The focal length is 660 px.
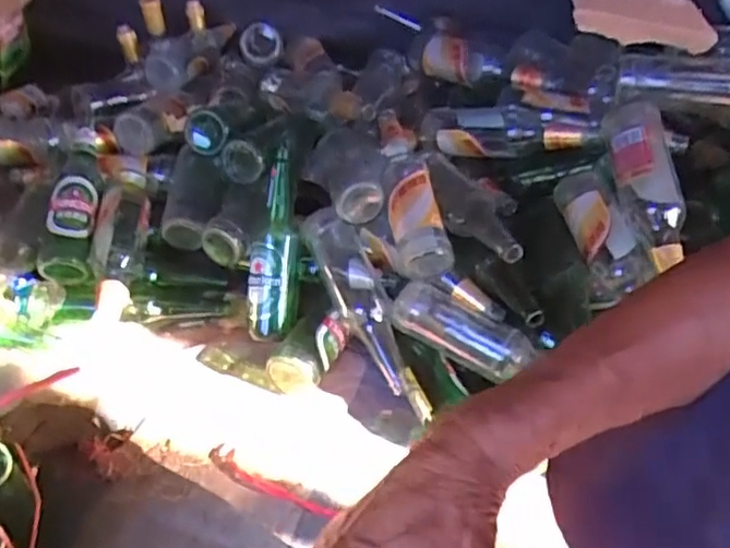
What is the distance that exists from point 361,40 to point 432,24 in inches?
4.78

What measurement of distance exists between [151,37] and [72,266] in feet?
1.77

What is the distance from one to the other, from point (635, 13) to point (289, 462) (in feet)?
2.47

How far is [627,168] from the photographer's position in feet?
2.66

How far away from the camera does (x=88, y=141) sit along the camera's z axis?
95.7 cm

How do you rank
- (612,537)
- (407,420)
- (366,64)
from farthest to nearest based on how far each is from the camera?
(366,64) > (407,420) > (612,537)

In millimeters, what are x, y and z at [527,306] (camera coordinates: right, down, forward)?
(192, 38, 788)

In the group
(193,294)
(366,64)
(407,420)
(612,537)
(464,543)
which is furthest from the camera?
(366,64)

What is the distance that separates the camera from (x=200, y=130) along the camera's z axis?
86.4cm

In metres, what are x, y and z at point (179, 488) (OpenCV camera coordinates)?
(-0.206, 0.238, 0.726)

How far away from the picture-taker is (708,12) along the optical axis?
913 mm

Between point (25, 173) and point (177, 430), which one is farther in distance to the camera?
point (25, 173)

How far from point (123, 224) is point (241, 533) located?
58.5cm

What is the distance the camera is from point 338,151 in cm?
94.7

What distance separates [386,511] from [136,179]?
0.76 metres

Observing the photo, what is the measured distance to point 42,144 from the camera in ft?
3.15

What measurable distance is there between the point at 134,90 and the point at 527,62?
0.66m

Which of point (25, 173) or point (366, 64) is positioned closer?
point (25, 173)

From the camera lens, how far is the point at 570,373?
0.32m

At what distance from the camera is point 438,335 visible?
2.686 feet

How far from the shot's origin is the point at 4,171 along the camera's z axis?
1.01 m

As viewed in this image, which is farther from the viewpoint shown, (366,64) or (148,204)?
(366,64)

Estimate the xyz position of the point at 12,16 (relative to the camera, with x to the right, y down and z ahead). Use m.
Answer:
(-0.668, -0.487, 1.246)
